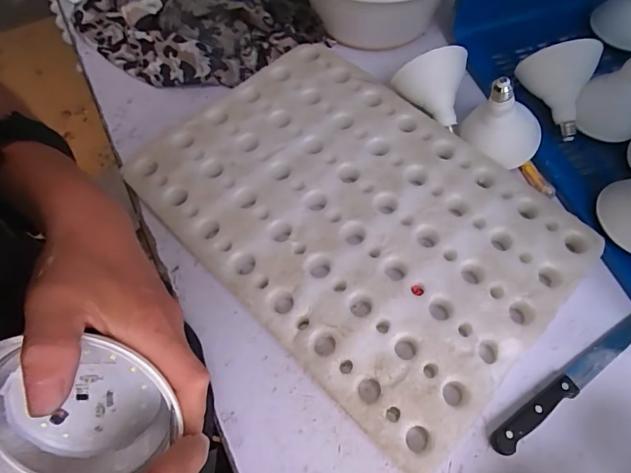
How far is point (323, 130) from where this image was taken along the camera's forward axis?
58.5 cm

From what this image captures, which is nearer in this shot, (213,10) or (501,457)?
(501,457)

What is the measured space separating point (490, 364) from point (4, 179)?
1.456ft

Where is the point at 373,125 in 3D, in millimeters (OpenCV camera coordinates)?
(86, -161, 574)

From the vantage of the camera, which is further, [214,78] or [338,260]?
[214,78]

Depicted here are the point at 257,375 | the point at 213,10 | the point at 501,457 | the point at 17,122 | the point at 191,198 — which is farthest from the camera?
the point at 213,10

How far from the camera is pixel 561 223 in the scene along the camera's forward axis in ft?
1.542

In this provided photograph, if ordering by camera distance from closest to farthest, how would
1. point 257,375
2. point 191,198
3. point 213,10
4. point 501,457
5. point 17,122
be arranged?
1. point 17,122
2. point 501,457
3. point 257,375
4. point 191,198
5. point 213,10

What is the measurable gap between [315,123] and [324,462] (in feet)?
1.439

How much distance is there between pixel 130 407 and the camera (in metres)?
0.261

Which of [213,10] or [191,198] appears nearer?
[191,198]

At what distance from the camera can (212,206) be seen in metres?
0.539

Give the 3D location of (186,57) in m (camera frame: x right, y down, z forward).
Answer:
(-0.201, -0.284, 0.670)

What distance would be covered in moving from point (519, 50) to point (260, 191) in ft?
1.630

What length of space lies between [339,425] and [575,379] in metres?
0.272

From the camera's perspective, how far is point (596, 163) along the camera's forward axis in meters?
0.523

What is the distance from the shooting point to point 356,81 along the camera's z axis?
619 mm

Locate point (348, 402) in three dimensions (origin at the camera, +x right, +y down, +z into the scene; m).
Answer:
(0.036, 0.174, 0.414)

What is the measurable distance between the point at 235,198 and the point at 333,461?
33.6cm

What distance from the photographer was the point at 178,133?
0.603 meters

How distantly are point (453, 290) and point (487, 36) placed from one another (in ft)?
1.499

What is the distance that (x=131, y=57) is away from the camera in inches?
28.62

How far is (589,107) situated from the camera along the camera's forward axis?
20.73 inches
